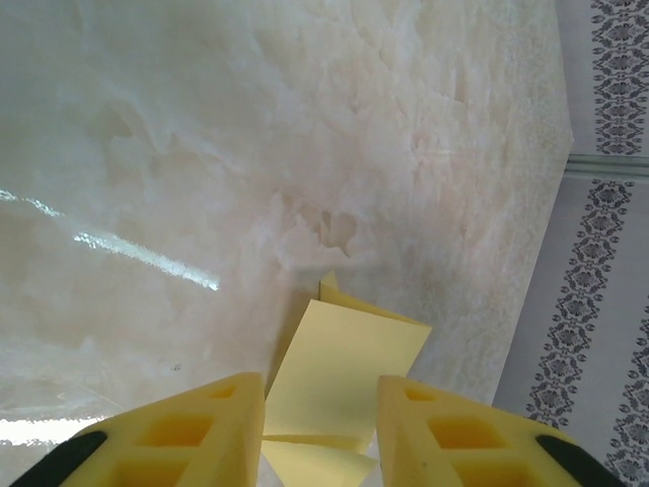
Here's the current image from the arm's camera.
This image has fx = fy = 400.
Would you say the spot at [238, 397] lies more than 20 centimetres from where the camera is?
No.

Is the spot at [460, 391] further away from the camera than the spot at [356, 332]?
Yes.

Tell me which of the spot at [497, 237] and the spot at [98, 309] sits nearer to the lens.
spot at [98, 309]

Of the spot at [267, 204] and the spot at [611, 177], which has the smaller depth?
spot at [267, 204]

